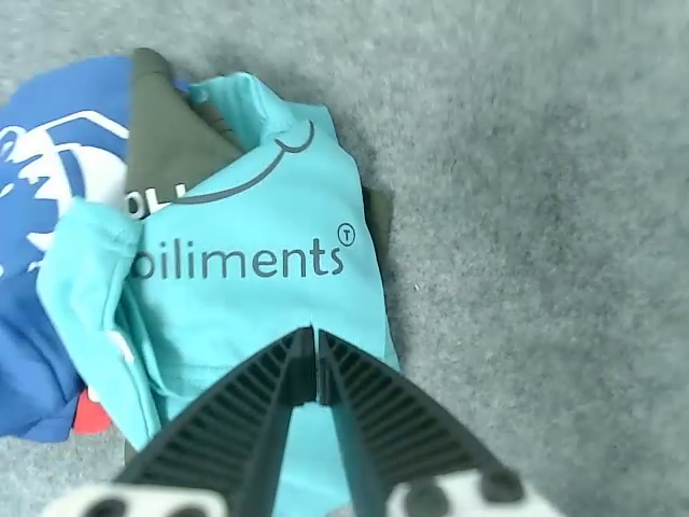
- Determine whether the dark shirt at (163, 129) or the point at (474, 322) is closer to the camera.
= dark shirt at (163, 129)
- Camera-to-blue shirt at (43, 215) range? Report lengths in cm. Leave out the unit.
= 23.0
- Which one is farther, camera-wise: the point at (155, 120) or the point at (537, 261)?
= point at (537, 261)
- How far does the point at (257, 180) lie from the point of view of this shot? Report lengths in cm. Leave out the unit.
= 22.3
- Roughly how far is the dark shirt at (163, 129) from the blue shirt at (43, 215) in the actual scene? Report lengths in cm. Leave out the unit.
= 7.2
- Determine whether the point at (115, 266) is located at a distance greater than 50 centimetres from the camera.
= no
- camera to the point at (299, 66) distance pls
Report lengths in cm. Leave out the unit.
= 29.1
